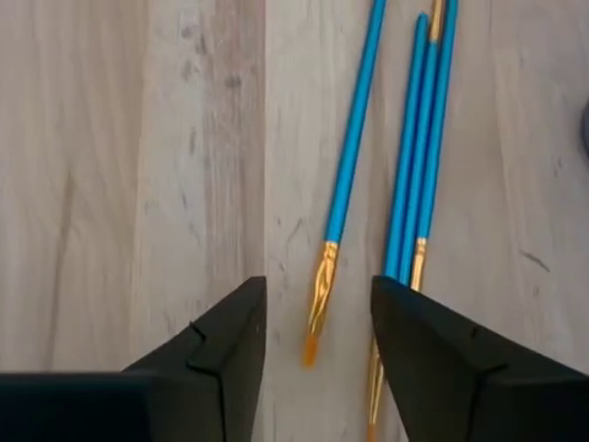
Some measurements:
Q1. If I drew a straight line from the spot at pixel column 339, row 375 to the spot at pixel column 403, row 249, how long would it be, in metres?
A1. 0.049 m

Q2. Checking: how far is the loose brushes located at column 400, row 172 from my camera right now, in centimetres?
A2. 14.5 cm

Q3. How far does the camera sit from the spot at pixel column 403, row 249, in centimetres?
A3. 14.1 cm

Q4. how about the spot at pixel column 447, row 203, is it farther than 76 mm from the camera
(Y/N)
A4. Y

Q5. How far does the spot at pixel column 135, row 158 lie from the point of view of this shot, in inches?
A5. 5.6 in

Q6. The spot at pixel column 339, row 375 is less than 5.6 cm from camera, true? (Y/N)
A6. N

